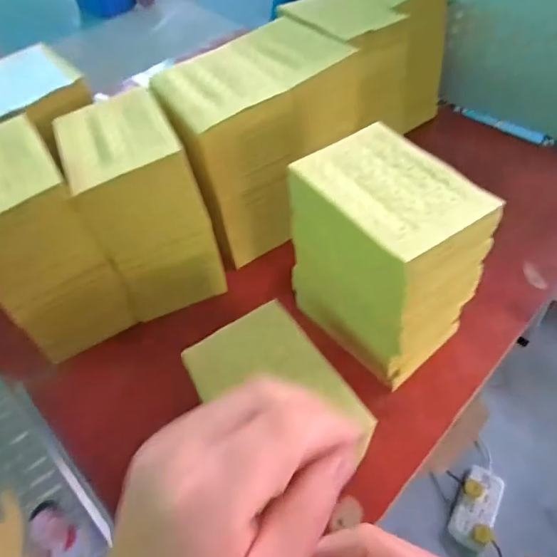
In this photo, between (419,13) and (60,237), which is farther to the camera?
(419,13)

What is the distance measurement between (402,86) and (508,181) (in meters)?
0.233

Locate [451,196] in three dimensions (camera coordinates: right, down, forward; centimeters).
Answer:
(15.4, -7.2, 39.7)

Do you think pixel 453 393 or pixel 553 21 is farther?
pixel 553 21

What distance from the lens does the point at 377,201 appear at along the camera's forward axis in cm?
40.1

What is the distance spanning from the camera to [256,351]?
0.427 metres

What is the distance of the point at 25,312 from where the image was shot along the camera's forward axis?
483 millimetres

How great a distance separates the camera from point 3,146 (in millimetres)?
481

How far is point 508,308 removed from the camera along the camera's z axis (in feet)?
1.828

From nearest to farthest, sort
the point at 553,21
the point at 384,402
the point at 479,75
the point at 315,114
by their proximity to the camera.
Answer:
the point at 384,402
the point at 315,114
the point at 553,21
the point at 479,75

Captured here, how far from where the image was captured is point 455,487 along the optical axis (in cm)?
121.7

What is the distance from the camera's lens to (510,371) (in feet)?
4.676

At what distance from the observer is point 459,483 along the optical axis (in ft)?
4.013

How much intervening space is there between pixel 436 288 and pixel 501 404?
118.9 cm

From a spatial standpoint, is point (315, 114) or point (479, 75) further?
point (479, 75)

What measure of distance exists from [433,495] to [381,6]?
45.35 inches

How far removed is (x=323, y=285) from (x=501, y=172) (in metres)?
0.434

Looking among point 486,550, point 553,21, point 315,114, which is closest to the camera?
point 315,114

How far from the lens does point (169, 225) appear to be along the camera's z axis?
506 mm

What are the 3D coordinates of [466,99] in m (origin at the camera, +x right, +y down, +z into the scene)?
(0.361, -0.344, 0.858)

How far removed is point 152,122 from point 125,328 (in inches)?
10.00

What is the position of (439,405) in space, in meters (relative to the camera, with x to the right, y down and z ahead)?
(0.179, 0.141, 0.494)

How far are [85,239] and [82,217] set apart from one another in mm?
27
